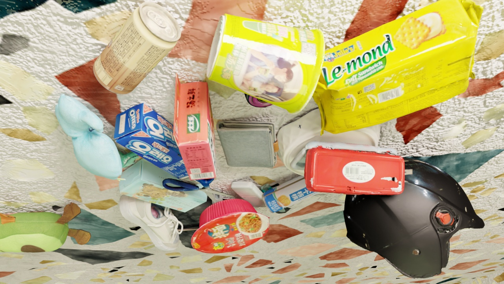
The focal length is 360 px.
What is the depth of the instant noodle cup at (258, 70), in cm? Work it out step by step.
Edge pixels: (209, 52), (320, 74)
True span parallel to the image plane ≈ 14.1 cm
Apparent span = √((320 - 209)² + (74 - 52)²) = 113 px
Distance from the camera = focal length × true span / apparent span = 360 × 14.1 / 113 = 44.9 cm
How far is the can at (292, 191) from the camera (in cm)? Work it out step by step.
Edge pixels: (265, 205), (305, 185)
True span parallel to the image plane ≈ 10.4 cm
Apparent span = √((305 - 265)² + (205 - 185)²) = 45 px
Distance from the camera = focal length × true span / apparent span = 360 × 10.4 / 45 = 83.2 cm
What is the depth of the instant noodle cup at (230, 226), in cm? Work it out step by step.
Edge pixels: (193, 233), (269, 226)
True span parallel to the image plane ≈ 18.6 cm
Apparent span = √((269 - 193)² + (233 - 226)²) = 76 px
Distance from the camera = focal length × true span / apparent span = 360 × 18.6 / 76 = 88.1 cm
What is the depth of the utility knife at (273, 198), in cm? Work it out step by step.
Edge pixels: (271, 187), (280, 211)
True span parallel to the image plane ≈ 6.6 cm
Apparent span = √((280 - 271)² + (211 - 187)²) = 26 px
Distance from the camera = focal length × true span / apparent span = 360 × 6.6 / 26 = 91.4 cm
